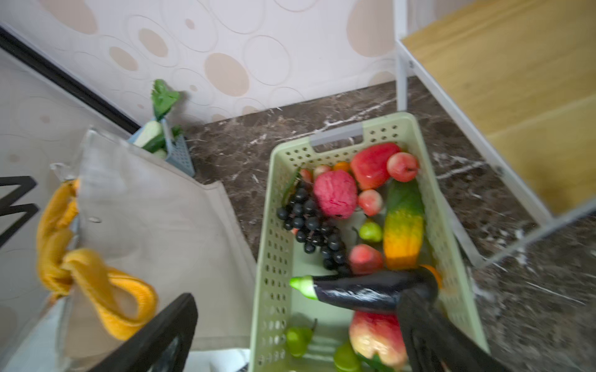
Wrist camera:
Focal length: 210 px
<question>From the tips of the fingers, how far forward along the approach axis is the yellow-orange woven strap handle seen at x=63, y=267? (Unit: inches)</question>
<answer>Roughly 2.3 inches</answer>
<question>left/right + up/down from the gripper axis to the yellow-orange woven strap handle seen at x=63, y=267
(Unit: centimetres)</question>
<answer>Left by 18.4 centimetres; down by 4.2 centimetres</answer>
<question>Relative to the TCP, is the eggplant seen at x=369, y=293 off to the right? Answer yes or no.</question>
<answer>Yes</answer>
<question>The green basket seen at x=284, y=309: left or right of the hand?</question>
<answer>Left</answer>
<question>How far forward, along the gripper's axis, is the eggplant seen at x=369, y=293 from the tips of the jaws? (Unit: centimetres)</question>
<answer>Roughly 8.1 centimetres</answer>
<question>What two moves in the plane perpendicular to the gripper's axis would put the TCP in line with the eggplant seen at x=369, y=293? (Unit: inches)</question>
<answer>Right by 3.0 inches; down by 4.0 inches</answer>
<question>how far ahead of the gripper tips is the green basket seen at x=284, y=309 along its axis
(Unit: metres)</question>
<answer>Roughly 0.126 metres</answer>
